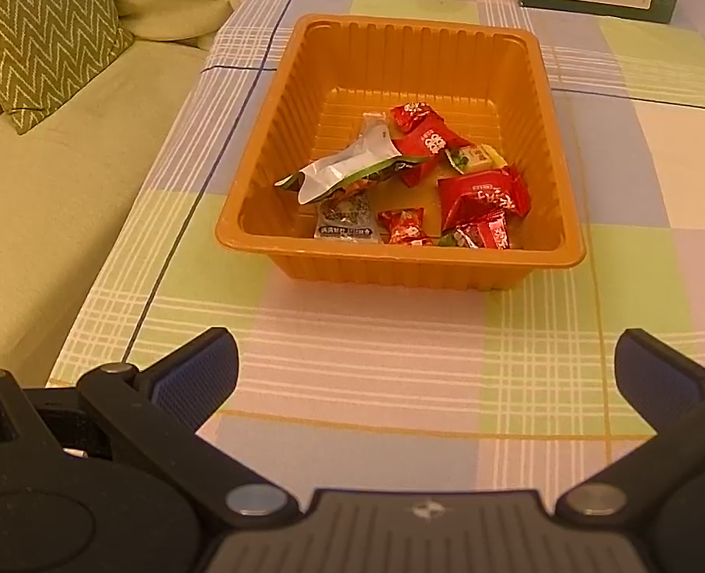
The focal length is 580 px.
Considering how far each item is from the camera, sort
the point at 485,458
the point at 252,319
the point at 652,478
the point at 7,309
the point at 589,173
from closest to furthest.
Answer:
1. the point at 652,478
2. the point at 485,458
3. the point at 252,319
4. the point at 589,173
5. the point at 7,309

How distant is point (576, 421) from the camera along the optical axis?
323 mm

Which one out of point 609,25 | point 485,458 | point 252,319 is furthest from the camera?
point 609,25

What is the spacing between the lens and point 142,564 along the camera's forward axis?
0.178 feet

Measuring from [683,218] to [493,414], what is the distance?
23.9 cm

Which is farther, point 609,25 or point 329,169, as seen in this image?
point 609,25

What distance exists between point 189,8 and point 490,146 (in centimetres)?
97.7

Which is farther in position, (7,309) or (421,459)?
(7,309)

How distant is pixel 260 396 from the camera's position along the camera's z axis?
34.4 centimetres

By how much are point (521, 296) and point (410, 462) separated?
0.14 metres

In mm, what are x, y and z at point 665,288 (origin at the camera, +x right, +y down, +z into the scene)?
(223, 7, 375)

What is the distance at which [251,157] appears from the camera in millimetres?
372

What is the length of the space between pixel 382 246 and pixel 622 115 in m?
0.32

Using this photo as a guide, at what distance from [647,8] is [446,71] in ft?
1.07

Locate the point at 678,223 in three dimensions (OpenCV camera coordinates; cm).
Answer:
(26.0, -4.4, 41.1)

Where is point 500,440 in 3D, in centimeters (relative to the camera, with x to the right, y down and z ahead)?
(8.3, 9.1, 32.1)

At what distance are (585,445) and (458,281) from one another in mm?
131

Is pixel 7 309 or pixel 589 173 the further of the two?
pixel 7 309

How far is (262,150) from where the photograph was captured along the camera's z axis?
1.245 ft

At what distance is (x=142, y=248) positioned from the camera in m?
0.41

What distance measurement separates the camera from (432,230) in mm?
413

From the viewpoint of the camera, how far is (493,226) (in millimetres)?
369

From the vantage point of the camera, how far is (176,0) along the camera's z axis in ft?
3.77
